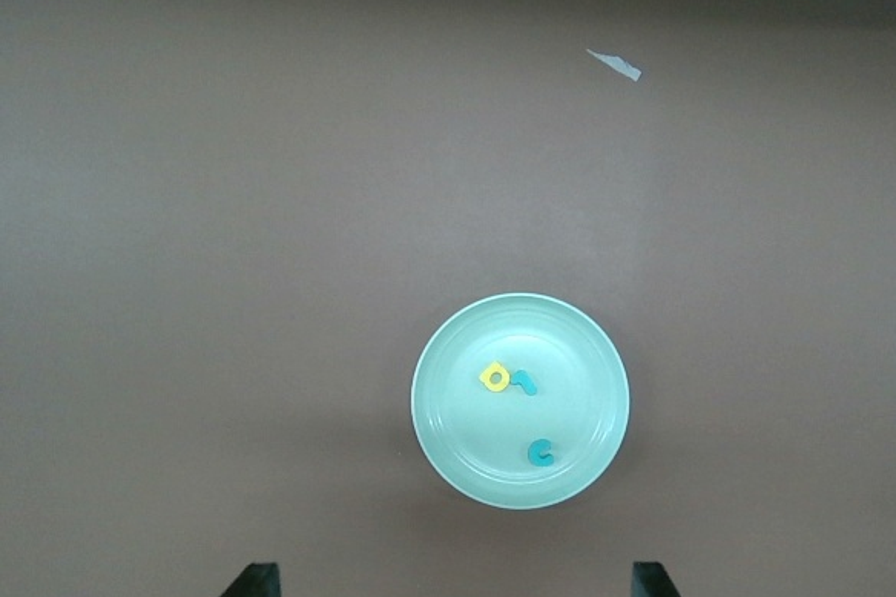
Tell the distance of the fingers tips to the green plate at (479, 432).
Close to 39.6 centimetres.
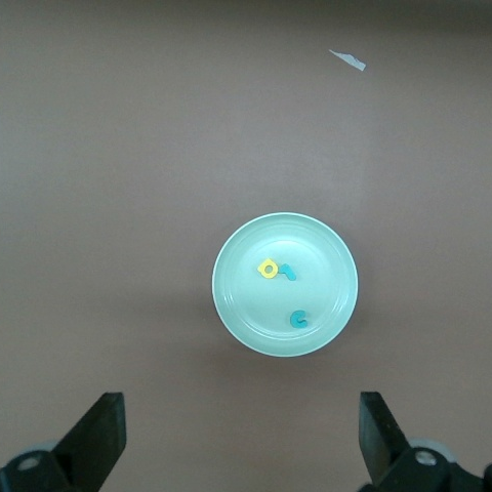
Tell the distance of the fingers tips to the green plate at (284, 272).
Close to 39.4 centimetres.
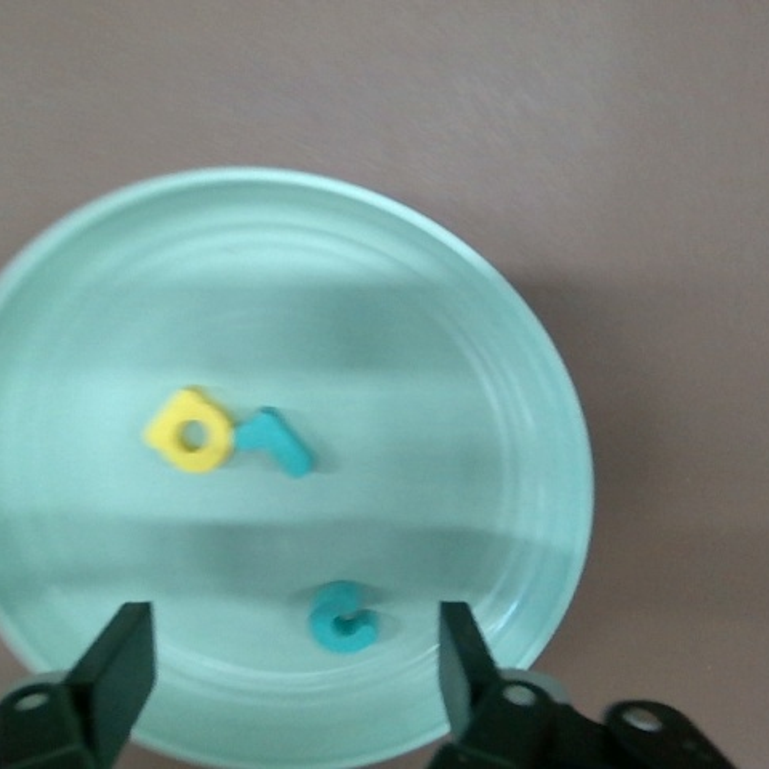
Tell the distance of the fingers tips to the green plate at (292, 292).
Close to 9.6 centimetres.
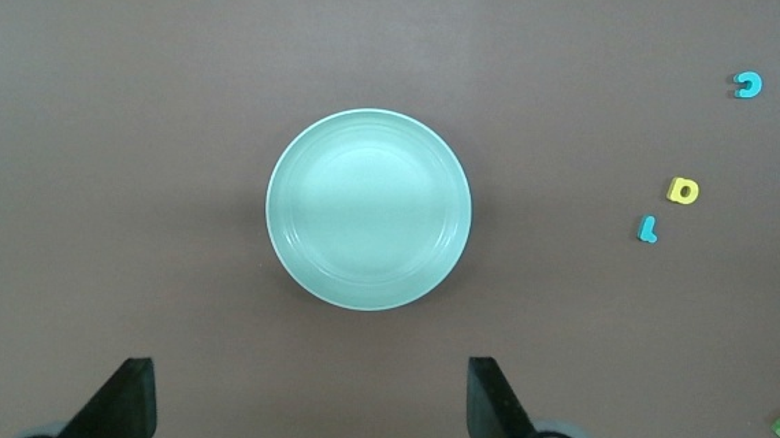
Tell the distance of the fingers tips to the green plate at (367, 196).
Close to 36.8 centimetres.
